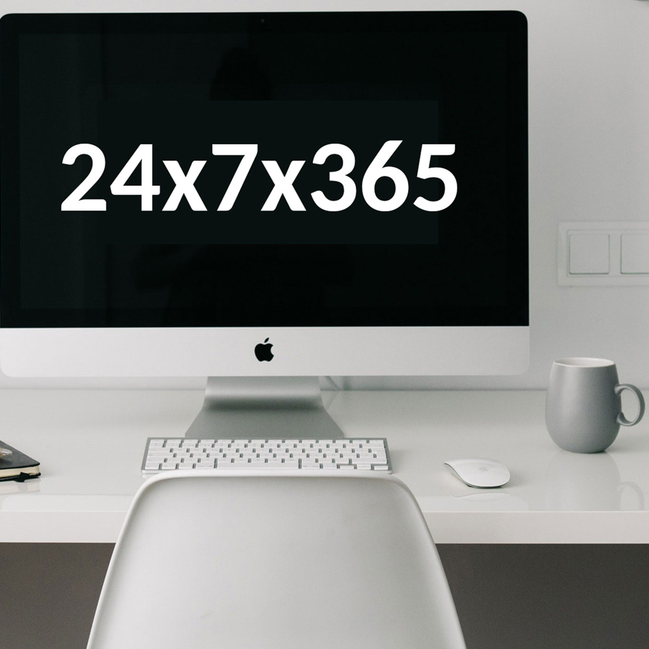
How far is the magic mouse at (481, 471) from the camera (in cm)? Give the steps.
Edges: (453, 472), (510, 472)
Physical span ≈ 6.6 cm
Span in pixels = 510 - 453 = 57 px
Focal length ≈ 1140 px
Distance from the camera = focal length × physical span / span in pixels = 1140 × 6.6 / 57 = 132.0 cm
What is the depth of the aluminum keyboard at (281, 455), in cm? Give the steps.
Edges: (144, 455), (389, 455)
Physical span ≈ 29.6 cm
Span in pixels = 389 - 144 = 245 px
Distance from the camera = focal length × physical span / span in pixels = 1140 × 29.6 / 245 = 137.7 cm
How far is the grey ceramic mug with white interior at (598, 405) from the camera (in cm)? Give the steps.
Edges: (546, 405), (645, 405)
Physical span ≈ 12.5 cm
Span in pixels = 645 - 546 = 99 px
Distance from the camera = focal length × physical span / span in pixels = 1140 × 12.5 / 99 = 143.9 cm
